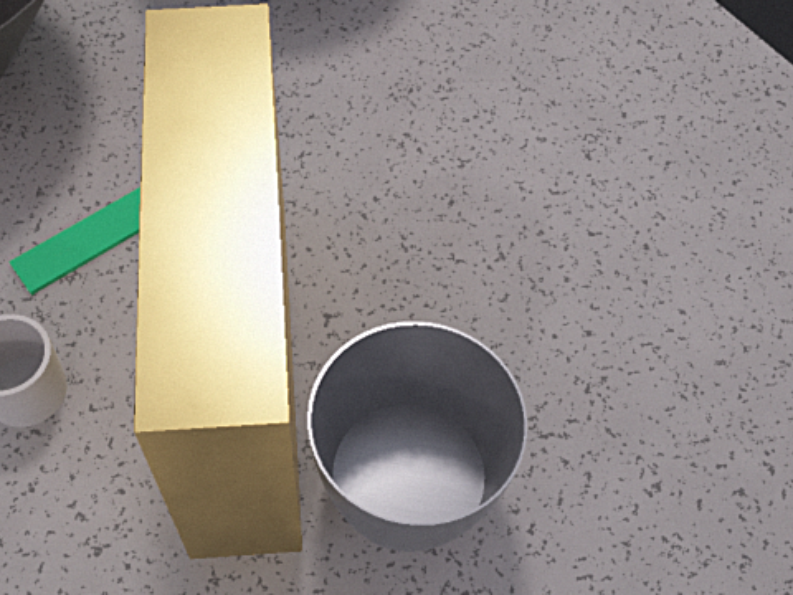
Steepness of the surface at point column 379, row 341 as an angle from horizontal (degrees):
87 deg
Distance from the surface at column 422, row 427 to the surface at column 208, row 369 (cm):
18.0 centimetres
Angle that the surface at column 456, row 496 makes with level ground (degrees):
0 deg
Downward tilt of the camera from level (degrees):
60 deg
